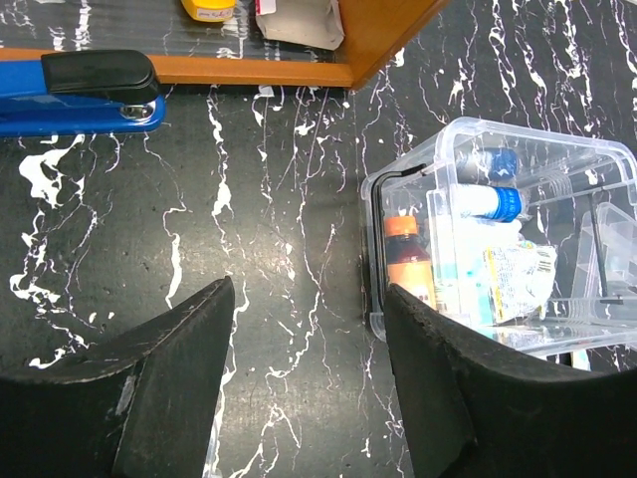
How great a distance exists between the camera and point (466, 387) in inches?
2.72

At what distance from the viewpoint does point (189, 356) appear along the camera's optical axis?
0.325 ft

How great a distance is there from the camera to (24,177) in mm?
266

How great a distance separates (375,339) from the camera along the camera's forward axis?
350mm

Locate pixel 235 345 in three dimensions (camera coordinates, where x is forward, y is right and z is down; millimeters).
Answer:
(303, -59, 80)

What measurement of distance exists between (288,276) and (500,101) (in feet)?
1.113

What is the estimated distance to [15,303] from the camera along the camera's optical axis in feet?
0.832

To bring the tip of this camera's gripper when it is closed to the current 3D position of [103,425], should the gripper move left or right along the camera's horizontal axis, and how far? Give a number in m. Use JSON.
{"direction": "left", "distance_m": 0.030}

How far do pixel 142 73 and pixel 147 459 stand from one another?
0.791 feet

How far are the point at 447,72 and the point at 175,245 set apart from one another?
34.7cm

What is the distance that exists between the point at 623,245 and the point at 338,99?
28.8cm

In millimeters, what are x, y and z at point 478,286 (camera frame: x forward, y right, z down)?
(371, 160, 43)

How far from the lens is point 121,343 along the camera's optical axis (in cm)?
8.7

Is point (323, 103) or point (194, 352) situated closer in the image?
point (194, 352)

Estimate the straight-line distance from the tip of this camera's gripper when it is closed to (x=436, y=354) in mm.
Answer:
70

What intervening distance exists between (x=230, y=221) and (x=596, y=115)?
52.8 cm

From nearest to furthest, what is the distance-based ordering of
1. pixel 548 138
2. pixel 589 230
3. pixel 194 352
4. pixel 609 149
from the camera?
pixel 194 352
pixel 548 138
pixel 609 149
pixel 589 230

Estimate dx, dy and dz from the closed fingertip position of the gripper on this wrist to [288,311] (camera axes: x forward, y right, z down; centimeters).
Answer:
(17.4, -1.7, 3.9)

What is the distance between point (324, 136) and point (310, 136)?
0.015 meters

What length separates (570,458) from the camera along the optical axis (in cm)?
4.7

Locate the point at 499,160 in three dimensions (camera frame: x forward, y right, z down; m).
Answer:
(0.332, 0.161, -0.069)

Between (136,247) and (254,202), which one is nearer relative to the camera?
(136,247)

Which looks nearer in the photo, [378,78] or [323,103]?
[323,103]

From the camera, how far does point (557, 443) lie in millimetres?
49

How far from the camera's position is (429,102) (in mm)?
416

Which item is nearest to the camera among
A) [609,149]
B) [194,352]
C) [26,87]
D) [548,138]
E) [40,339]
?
[194,352]

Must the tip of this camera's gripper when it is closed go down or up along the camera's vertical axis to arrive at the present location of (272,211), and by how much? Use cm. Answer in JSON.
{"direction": "up", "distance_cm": 4.4}
